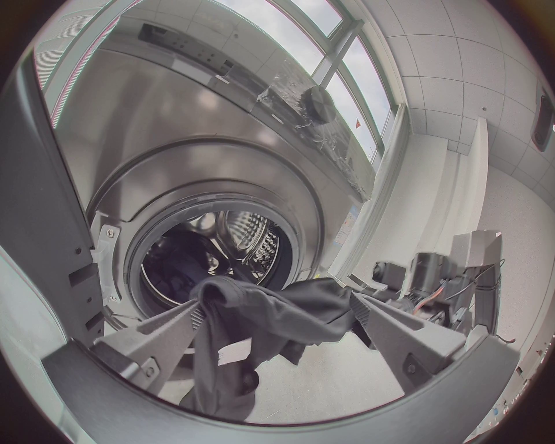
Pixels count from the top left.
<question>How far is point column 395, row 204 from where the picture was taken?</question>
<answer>about 75.6 in</answer>
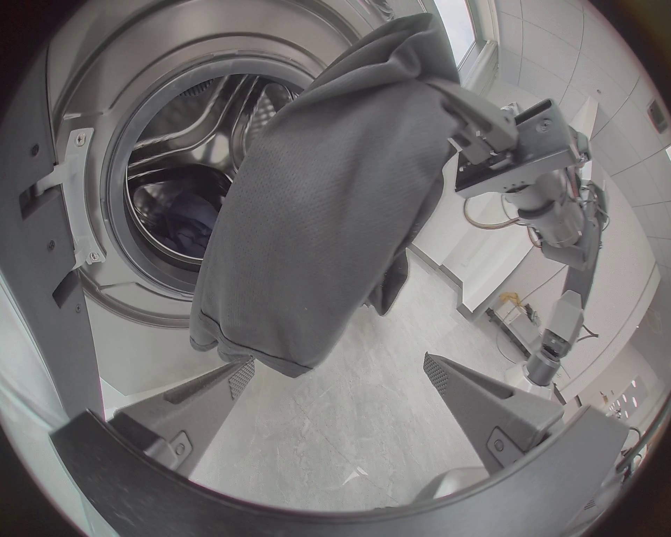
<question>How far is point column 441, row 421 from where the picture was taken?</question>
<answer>about 21.6 in</answer>
